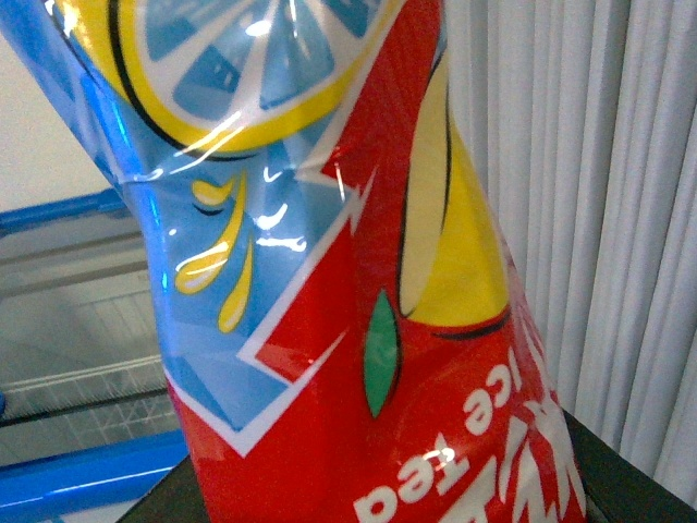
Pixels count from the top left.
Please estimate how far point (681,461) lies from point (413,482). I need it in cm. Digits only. 45.2
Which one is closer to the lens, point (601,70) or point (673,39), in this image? point (673,39)
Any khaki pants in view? Nope
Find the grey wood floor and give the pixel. Can't see any grey wood floor
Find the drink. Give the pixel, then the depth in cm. (358,327), 5.8 cm
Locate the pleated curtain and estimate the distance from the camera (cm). (611,163), 37.2 cm
